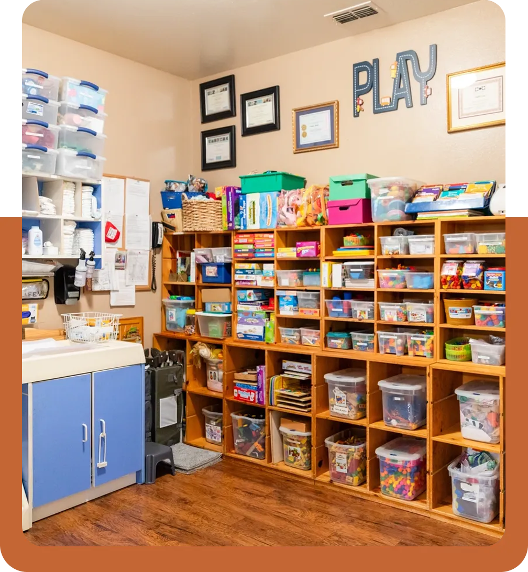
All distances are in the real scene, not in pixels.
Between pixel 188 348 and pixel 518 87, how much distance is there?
2.84 metres

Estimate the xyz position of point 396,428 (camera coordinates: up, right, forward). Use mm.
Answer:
(-838, 779, 3488)

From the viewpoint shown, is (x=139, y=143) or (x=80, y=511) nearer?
(x=80, y=511)

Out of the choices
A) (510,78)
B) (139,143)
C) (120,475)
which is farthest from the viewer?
(139,143)

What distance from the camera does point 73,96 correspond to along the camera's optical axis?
3.72 metres

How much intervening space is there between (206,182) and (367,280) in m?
1.87

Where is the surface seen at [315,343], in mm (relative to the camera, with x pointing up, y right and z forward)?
(-387, 342, 3977)

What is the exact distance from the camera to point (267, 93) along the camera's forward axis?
14.9 ft

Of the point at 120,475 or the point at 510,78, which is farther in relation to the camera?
the point at 120,475

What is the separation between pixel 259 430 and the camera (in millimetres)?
4145

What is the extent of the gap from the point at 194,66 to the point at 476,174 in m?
2.40

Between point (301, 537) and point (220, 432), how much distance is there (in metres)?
1.48

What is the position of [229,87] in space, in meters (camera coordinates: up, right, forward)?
(1.59, -0.28, 4.77)

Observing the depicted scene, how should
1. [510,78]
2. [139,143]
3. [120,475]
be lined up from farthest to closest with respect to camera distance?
[139,143] → [120,475] → [510,78]

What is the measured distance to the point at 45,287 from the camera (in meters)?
3.97

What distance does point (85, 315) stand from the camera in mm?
4227

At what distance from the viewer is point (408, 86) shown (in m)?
3.85

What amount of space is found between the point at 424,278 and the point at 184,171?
95.7 inches

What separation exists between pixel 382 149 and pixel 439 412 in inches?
69.6

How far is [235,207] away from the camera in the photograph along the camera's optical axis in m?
4.33

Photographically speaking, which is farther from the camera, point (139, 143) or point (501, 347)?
point (139, 143)

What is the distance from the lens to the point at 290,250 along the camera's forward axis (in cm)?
406

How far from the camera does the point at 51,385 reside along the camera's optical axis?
3225mm
